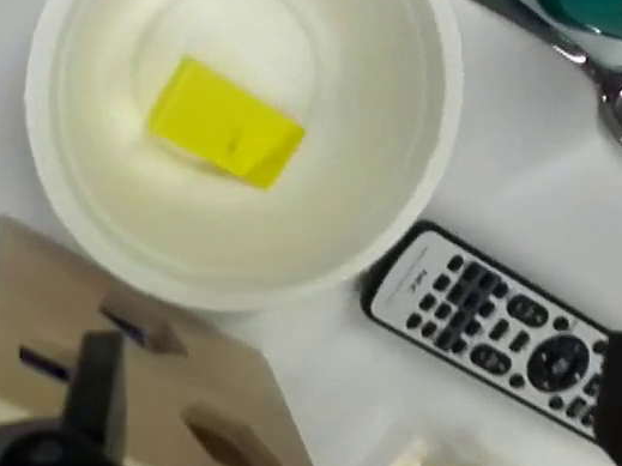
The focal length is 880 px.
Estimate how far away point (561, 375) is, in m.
0.417
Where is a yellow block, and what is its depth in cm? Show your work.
Pixel: (211, 120)
Endpoints: (163, 90), (285, 164)
Size in the image = sqrt((285 - 163)**2 + (164 - 90)**2) = 143 px
Real size ~ 6.0 cm
Distance from the camera = focal length * real size / size in the image = 880 * 6.0 / 143 = 36.9 cm
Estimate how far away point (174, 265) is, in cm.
33.5
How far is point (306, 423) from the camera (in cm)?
43.2
